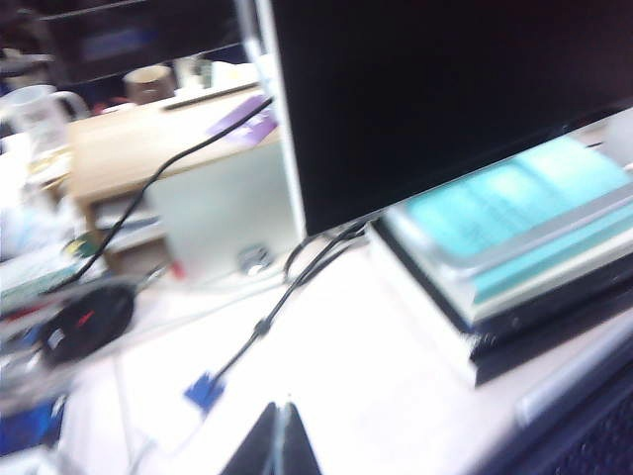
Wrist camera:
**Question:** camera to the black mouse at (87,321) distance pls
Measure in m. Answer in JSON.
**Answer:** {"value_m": 0.507}

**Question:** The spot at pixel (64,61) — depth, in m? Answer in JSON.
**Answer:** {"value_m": 0.521}

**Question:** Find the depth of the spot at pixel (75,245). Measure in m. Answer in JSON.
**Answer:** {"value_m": 0.549}

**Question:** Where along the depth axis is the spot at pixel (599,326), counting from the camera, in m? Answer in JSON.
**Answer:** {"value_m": 0.484}

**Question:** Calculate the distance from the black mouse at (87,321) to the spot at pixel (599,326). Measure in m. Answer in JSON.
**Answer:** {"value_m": 0.562}

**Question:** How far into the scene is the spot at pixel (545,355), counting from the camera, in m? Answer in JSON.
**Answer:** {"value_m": 0.465}

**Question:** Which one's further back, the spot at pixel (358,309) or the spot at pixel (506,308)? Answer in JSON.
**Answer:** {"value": "spot at pixel (358,309)"}

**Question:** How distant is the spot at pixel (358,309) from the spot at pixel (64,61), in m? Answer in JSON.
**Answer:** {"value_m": 0.446}

